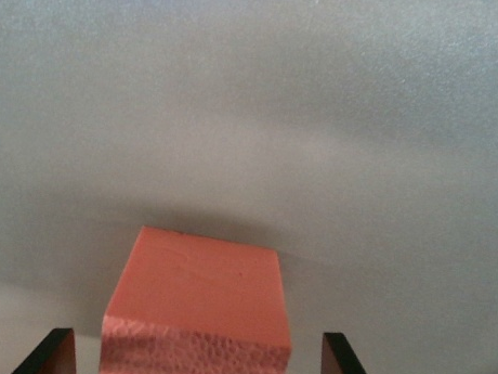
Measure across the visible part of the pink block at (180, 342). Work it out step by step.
Actual size ≈ 5.8 cm
Edge pixels: (101, 336), (289, 352)
Size in the image = √((289 - 101)² + (352 - 336)²) = 189 px
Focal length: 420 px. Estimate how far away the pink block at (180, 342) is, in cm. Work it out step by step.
Depth = focal length · actual size / size in the image = 420 · 5.8 / 189 = 12.9 cm
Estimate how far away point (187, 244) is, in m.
0.176
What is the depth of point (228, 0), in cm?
15.0
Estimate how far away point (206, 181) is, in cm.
17.6
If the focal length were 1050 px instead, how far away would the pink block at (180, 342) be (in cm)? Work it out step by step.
Depth = focal length · actual size / size in the image = 1050 · 5.8 / 189 = 32.2 cm
